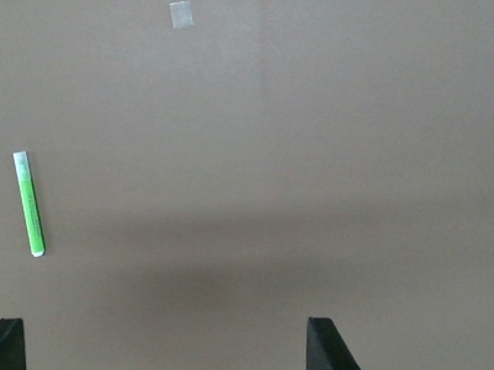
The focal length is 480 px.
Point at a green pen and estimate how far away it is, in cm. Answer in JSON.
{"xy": [30, 204], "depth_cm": 59.1}
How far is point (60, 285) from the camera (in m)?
0.604
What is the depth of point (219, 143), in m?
0.577
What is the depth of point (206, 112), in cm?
57.5
